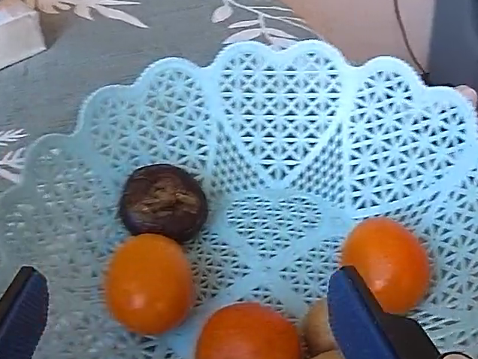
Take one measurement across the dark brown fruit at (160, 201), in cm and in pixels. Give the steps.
Actual span: about 4.2 cm
Edges: (120, 194), (208, 210)
Span in pixels = sqrt((208 - 120)^2 + (210 - 194)^2) = 89 px
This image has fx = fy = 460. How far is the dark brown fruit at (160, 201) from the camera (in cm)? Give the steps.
Distance = focal length * actual span / span in pixels = 460 * 4.2 / 89 = 21.7 cm
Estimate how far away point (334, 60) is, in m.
0.230
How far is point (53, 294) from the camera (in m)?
0.178
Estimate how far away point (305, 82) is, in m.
0.241
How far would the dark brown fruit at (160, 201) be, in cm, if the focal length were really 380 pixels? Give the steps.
Distance = focal length * actual span / span in pixels = 380 * 4.2 / 89 = 17.9 cm
